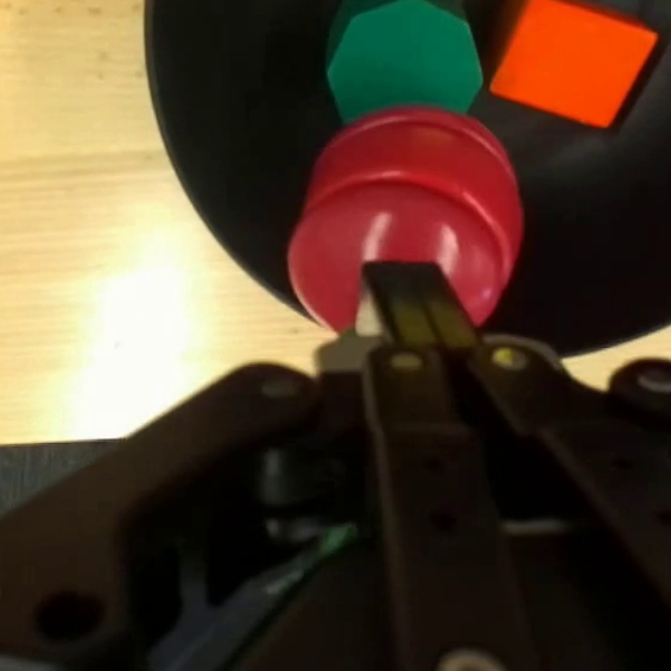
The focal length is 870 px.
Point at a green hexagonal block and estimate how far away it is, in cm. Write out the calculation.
Location: (403, 56)
Edge pixels: (327, 48), (473, 38)
Span in pixels = √((473 - 327)² + (48 - 38)²) = 146 px
Real span ≈ 3.6 cm
Distance from the camera = focal length × real span / span in pixels = 870 × 3.6 / 146 = 21.5 cm
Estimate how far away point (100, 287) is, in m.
0.31
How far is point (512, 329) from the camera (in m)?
0.24
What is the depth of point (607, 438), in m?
0.10
